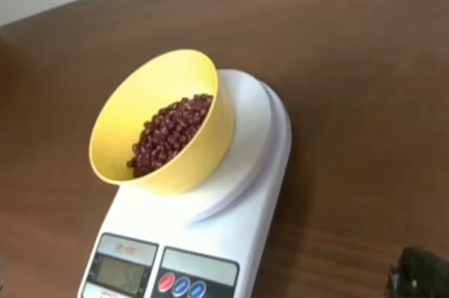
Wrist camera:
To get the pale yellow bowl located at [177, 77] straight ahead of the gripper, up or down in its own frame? down
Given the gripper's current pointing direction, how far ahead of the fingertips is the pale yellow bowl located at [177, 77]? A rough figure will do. approximately 267 mm
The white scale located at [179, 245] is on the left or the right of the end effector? left
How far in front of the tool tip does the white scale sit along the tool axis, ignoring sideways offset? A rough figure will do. approximately 167 mm
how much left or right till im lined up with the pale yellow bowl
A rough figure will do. left by 19 mm
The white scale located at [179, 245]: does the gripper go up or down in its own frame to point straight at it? down
